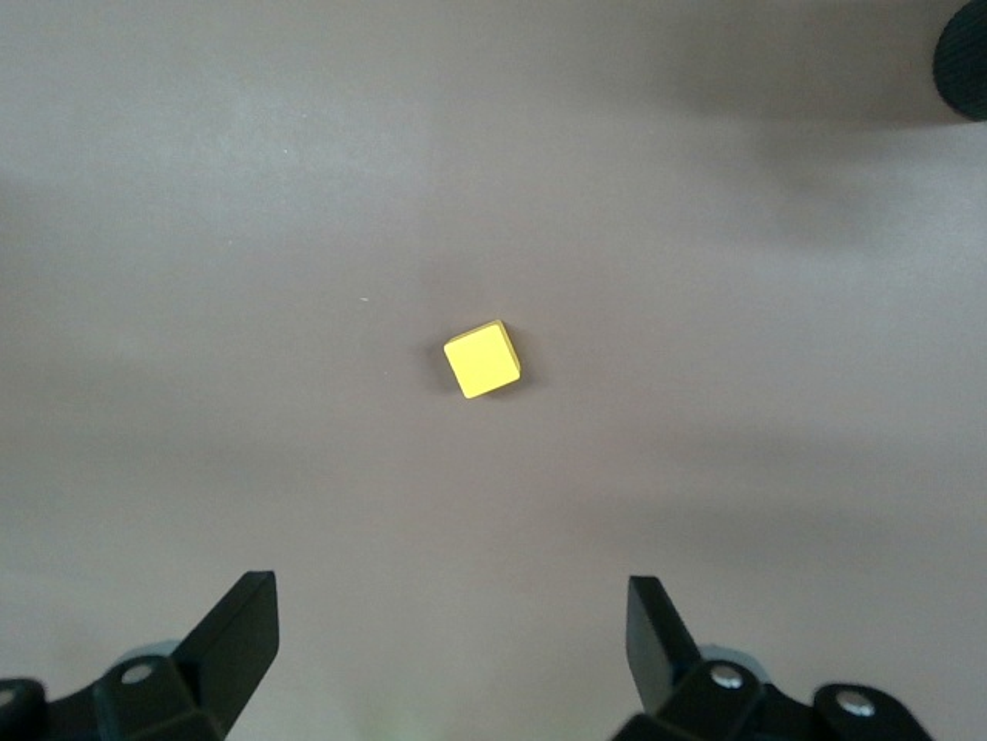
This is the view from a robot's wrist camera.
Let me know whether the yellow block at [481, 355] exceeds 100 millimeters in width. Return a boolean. False
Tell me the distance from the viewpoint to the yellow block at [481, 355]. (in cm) 49.3 centimeters
